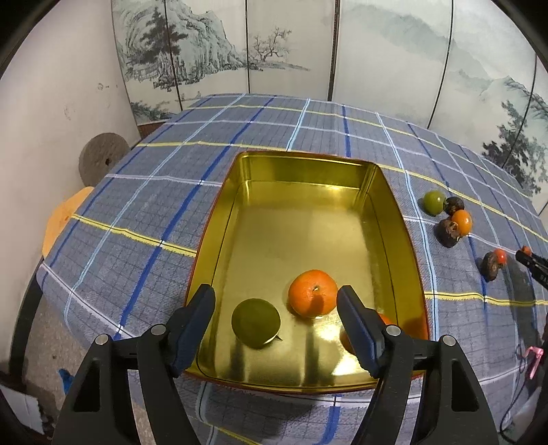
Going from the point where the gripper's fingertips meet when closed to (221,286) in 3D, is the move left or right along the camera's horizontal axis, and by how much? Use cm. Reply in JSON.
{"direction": "left", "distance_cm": 4.9}

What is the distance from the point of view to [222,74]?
3.030 ft

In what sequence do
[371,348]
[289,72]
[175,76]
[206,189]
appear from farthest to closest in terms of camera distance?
1. [175,76]
2. [289,72]
3. [206,189]
4. [371,348]

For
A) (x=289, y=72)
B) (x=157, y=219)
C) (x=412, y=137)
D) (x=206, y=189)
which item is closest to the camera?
(x=157, y=219)

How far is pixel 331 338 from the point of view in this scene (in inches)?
6.15

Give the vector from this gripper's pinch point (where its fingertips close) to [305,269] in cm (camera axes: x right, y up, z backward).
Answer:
(3.0, -0.2, -6.7)

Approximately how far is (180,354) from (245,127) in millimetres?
421

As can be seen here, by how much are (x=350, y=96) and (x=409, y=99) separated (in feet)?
0.917

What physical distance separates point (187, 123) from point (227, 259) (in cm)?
39.9

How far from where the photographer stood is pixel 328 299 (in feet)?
0.491

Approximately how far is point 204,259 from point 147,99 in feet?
5.224

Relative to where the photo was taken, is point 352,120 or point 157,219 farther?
point 352,120

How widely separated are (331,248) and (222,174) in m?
0.184

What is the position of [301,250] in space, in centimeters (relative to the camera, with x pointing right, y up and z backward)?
(2.8, -1.9, -21.0)

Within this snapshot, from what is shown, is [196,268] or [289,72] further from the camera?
[289,72]

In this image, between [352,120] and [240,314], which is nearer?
[240,314]

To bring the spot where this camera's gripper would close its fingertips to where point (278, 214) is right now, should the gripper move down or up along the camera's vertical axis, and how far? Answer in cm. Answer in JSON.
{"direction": "up", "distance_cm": 5.4}

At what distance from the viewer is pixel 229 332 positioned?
6.27 inches

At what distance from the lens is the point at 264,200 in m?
0.253

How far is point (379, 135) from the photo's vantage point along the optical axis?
39.2 centimetres

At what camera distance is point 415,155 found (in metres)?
0.353

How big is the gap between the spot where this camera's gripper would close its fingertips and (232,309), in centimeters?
6.5

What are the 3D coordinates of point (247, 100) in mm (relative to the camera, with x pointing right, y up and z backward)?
(-80, 380, -520)

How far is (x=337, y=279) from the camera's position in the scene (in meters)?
0.190

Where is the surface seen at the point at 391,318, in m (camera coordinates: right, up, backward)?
(0.109, -0.081, -0.162)

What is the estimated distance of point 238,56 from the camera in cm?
83.1

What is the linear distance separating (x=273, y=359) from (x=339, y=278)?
9.7cm
